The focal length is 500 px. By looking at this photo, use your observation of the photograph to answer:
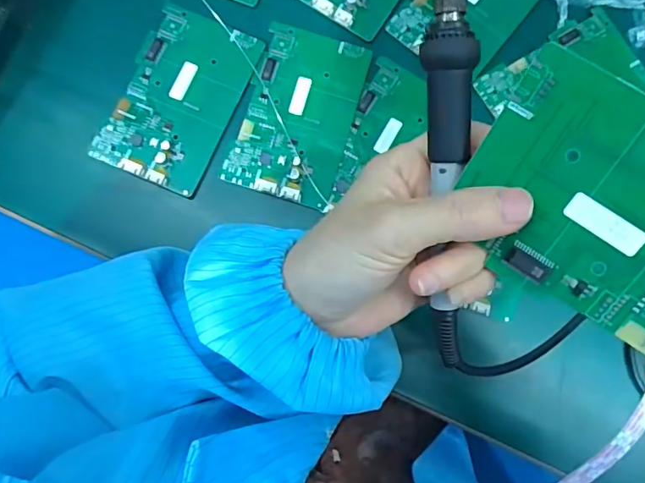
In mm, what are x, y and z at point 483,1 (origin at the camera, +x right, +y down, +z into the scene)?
(132, -195, 401)

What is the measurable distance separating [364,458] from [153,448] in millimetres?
214

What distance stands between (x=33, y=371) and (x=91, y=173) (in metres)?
0.173

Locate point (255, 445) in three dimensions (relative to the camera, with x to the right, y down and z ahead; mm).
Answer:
(-30, 92, 227)

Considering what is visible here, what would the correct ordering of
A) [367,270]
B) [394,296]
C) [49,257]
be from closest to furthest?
[367,270]
[394,296]
[49,257]

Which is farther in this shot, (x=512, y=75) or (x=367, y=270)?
(x=512, y=75)

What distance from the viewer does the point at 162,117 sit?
0.378 m

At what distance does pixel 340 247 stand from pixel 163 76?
256 mm

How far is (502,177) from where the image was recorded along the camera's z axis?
0.188 meters

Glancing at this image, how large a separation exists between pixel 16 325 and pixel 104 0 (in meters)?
0.273

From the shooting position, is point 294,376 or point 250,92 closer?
point 294,376

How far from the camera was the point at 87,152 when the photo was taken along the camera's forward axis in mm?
380

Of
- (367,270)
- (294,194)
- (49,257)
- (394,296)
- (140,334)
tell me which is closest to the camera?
(367,270)

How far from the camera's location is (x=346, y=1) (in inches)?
15.46

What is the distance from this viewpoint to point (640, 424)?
0.533ft

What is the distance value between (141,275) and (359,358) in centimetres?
11.9

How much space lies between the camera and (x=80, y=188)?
1.236 ft

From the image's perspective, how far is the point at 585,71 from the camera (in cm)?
16.8

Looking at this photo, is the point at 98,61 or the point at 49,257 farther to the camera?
the point at 49,257

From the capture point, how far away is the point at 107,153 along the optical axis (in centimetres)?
37.3

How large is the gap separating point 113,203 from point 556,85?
307 millimetres

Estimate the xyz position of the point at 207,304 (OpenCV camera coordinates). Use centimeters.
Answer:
(-4.8, 2.7, 21.5)

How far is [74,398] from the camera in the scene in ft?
0.810
